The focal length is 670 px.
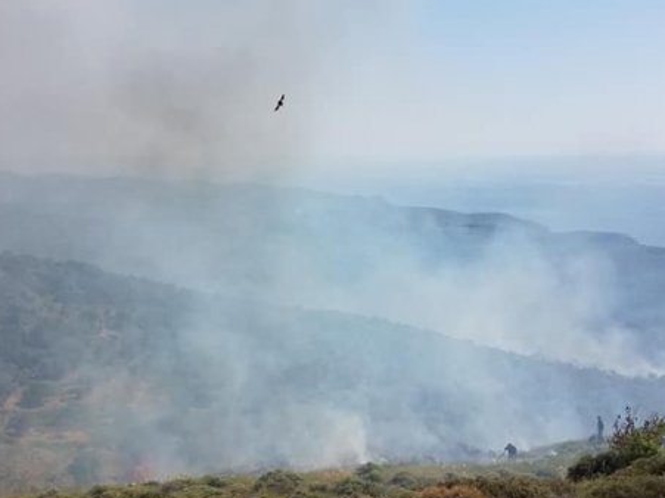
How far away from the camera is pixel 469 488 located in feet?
60.6

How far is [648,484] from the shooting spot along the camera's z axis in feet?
56.0

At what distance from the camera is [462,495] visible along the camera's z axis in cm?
1783

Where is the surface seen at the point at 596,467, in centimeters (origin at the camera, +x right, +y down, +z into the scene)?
(942, 780, 2385)

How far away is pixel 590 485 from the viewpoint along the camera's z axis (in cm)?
1816

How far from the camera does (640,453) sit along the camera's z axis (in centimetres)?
2371

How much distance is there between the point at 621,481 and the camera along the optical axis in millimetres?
17659

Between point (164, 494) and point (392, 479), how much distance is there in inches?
888

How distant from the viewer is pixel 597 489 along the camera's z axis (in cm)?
1712

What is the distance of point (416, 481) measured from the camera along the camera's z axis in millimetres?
46271

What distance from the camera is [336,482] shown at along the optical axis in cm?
3942

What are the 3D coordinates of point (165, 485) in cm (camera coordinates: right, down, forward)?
(-882, 1257, 3635)

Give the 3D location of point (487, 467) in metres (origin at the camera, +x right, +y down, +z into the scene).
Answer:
(17.98, 25.32, 77.87)

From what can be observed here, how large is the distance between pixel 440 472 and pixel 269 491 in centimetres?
3867
